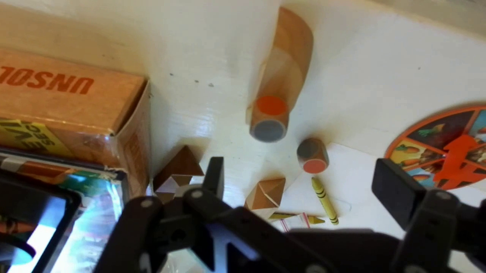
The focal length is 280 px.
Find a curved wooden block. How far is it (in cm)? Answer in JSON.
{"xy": [286, 64], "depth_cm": 13.7}
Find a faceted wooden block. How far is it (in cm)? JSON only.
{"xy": [265, 195], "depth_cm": 24.1}
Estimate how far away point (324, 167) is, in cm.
20.1
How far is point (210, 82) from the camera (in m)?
0.17
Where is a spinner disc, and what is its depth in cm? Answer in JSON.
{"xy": [441, 146], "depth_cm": 19.7}
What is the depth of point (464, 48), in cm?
15.0
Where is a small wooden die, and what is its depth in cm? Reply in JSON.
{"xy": [313, 155], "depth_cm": 19.7}
